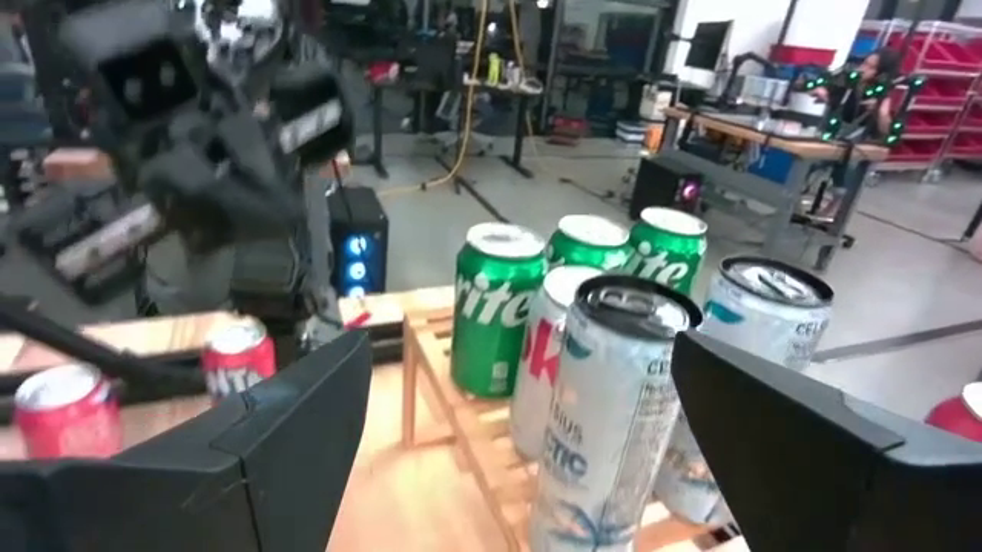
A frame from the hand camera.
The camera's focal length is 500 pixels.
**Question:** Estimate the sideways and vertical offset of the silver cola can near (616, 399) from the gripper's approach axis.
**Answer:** It's 4.1cm right and 6.4cm down in the gripper's frame.

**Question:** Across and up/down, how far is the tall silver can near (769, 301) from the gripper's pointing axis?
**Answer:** The alignment correction needed for the tall silver can near (769, 301) in the gripper frame is 12.1cm right and 3.9cm down.

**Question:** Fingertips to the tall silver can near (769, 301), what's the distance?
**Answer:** It's 17.3cm.

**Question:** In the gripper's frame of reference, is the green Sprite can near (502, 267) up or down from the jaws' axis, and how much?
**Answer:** Move the gripper 5.7cm down.

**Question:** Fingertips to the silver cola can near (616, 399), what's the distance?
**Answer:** It's 10.7cm.

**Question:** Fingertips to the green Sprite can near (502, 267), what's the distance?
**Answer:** It's 22.0cm.

